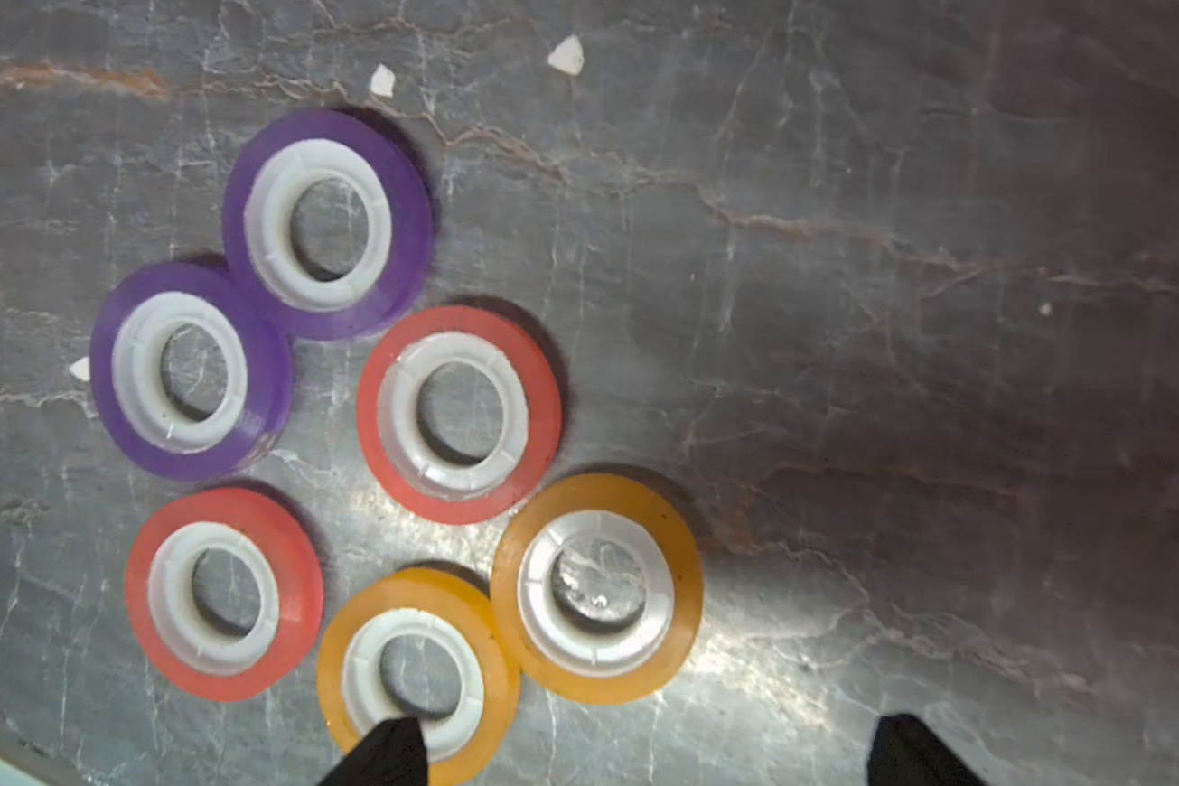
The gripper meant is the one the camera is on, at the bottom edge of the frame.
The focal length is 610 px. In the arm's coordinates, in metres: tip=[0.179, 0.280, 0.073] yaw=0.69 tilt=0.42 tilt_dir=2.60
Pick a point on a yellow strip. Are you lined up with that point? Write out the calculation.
Yellow strip: at (586, 493)
Where the gripper would land: (677, 606)
Error right in the picture ≈ -0.024 m
Error up in the picture ≈ 0.026 m
Picture right, in the arm's axes = (cos(yaw), sin(yaw)) = (cos(0.69), sin(0.69)) = (0.771, 0.637)
Picture up, in the arm's axes = (-sin(yaw), cos(yaw)) = (-0.637, 0.771)
Move = error right × picture right + error up × picture up = -0.024 × (0.771, 0.637) + 0.026 × (-0.637, 0.771) = (-0.035, 0.005) m
Target = tip + move = (0.179, 0.280) + (-0.035, 0.005) = (0.144, 0.285) m
Length of the move = √((-0.035)² + 0.005²) = 0.035 m
Lined up (within 0.02 m)? 0.035 ≥ 0.02, so no
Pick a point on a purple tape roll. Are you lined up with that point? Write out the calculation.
Purple tape roll: at (309, 146)
Where the gripper would land: (677, 606)
Error right in the picture ≈ -0.093 m
Error up in the picture ≈ 0.108 m
Picture right, in the arm's axes = (cos(yaw), sin(yaw)) = (cos(0.69), sin(0.69)) = (0.771, 0.637)
Picture up, in the arm's axes = (-sin(yaw), cos(yaw)) = (-0.637, 0.771)
Move = error right × picture right + error up × picture up = -0.093 × (0.771, 0.637) + 0.108 × (-0.637, 0.771) = (-0.140, 0.024) m
Target = tip + move = (0.179, 0.280) + (-0.140, 0.024) = (0.039, 0.304) m
Length of the move = √((-0.140)² + 0.024²) = 0.142 m
Lined up (within 0.02 m)? 0.142 ≥ 0.02, so no
